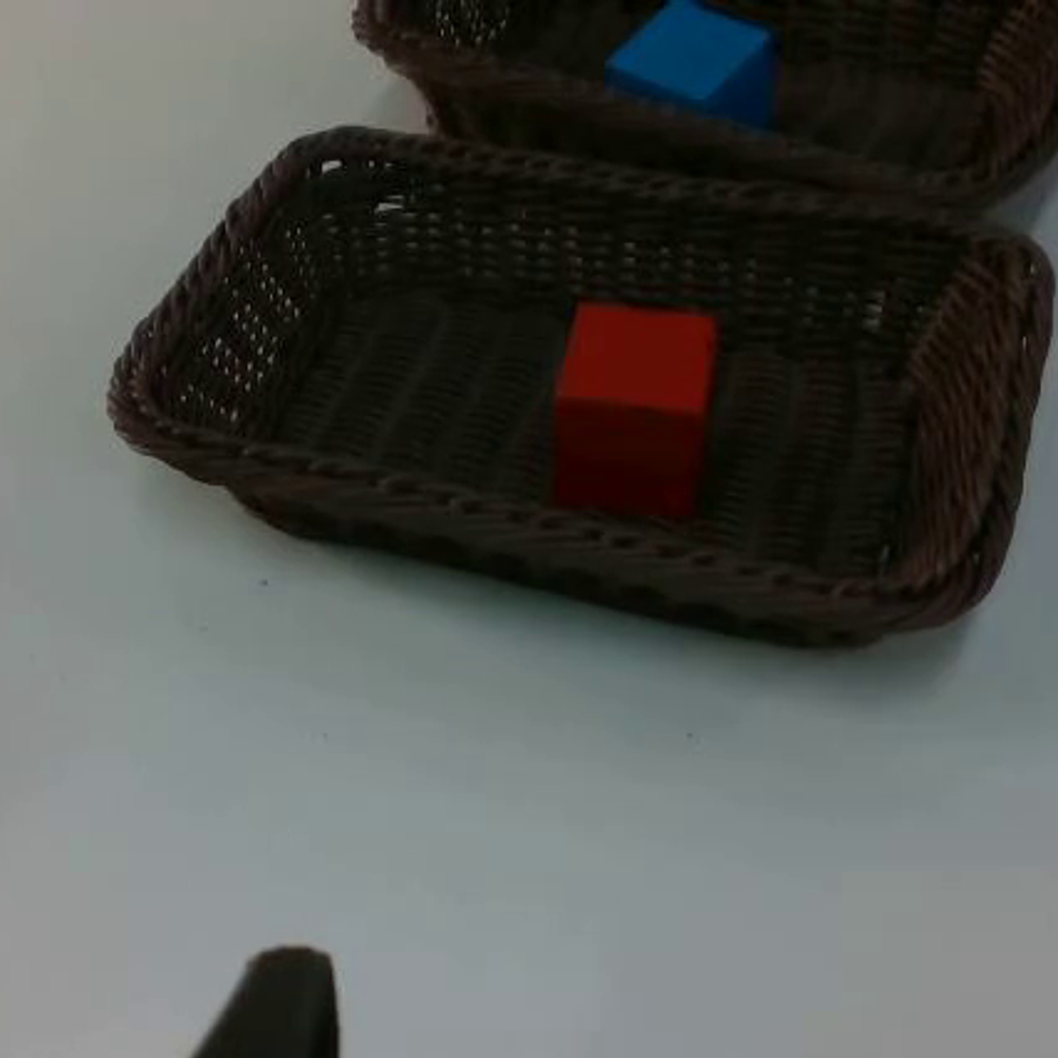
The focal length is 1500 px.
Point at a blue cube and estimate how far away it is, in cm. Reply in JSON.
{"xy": [699, 60], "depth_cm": 60.8}
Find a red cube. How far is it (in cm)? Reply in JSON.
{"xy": [635, 385], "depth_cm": 49.1}
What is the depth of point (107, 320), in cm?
63.9
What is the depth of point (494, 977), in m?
0.426
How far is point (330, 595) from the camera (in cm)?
52.6
